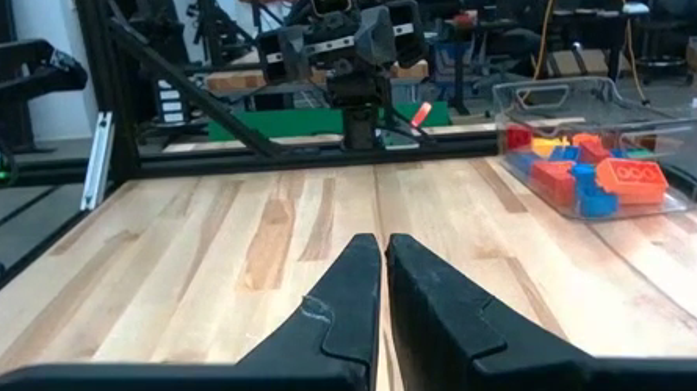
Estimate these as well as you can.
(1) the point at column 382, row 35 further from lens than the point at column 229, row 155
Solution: No
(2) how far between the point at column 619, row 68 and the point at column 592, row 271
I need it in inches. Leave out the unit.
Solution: 194.1
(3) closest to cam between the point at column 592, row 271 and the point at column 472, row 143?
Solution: point at column 592, row 271
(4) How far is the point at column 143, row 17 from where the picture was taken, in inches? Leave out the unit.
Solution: 74.0
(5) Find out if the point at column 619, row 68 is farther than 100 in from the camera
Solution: Yes
